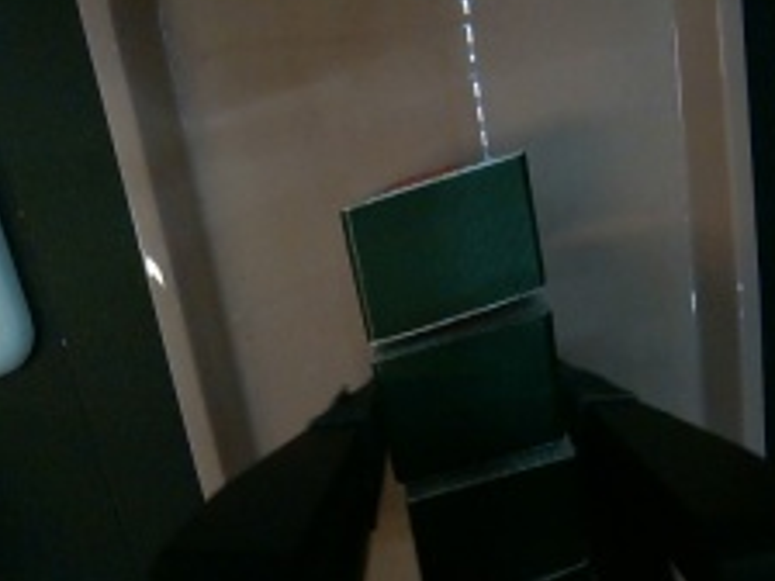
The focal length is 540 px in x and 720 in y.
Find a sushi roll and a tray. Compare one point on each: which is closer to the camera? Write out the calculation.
Sushi roll: at (448, 254), depth ≈ 10.9 cm
Tray: at (254, 98), depth ≈ 14.1 cm
Depths: 10.9 < 14.1
Closer: sushi roll
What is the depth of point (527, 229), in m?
0.109
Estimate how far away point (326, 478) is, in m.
0.092
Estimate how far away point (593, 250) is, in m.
0.156
